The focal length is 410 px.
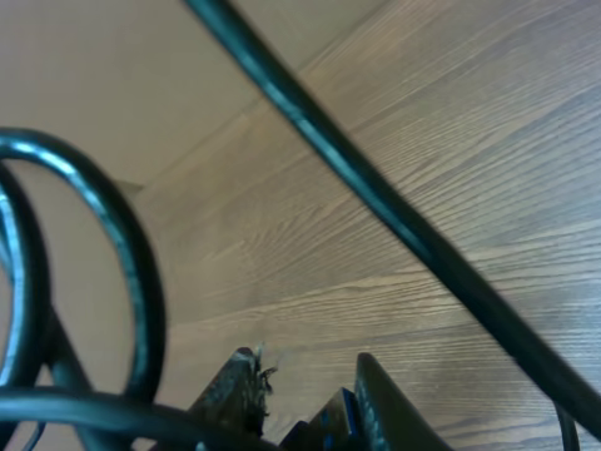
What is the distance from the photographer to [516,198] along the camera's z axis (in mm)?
403

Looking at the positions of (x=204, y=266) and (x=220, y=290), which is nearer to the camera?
(x=220, y=290)

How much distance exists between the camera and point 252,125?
764 millimetres

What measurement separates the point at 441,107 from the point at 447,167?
77 millimetres

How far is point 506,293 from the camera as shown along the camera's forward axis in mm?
396

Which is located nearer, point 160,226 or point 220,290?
point 220,290

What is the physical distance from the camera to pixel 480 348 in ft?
1.333

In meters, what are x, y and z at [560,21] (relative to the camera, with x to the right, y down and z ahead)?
(0.262, -0.205, 0.396)

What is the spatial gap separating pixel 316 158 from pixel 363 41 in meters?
0.183

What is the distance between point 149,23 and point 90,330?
2.342ft

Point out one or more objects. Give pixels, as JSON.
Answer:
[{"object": "cable", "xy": [80, 414]}]

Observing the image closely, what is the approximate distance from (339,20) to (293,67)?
0.121 metres

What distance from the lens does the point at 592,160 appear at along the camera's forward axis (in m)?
0.359

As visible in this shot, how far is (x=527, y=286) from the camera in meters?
0.383

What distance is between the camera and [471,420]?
402 millimetres

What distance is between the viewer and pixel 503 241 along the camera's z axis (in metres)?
0.405

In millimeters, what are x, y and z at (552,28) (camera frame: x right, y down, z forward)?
(258, -201, 401)

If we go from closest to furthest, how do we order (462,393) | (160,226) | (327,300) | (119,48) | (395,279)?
(462,393) < (395,279) < (327,300) < (119,48) < (160,226)
